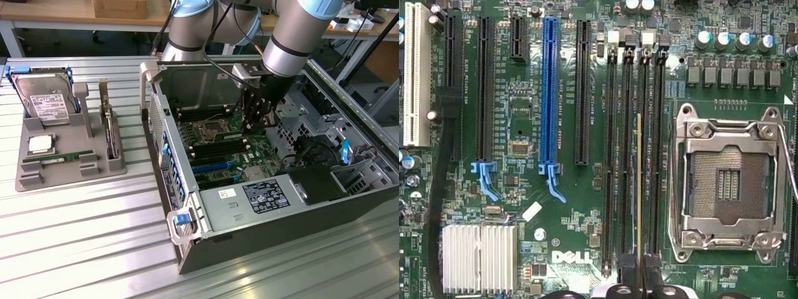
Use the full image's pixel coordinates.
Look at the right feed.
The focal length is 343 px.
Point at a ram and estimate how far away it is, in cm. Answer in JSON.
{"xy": [638, 186], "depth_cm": 21.3}
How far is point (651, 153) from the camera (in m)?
0.219
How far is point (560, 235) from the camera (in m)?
0.221
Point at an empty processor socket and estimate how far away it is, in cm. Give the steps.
Location: (729, 180)
Opposite edges: (725, 249), (729, 121)
Size in pixels = √((729 − 725)² + (249 − 121)²) = 128 px
Real size ≈ 8.2 cm
Distance = focal length × real size / size in pixels = 343 × 8.2 / 128 = 22.0 cm
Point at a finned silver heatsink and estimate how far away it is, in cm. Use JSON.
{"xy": [480, 256], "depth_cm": 21.3}
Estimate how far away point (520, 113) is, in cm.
21.8
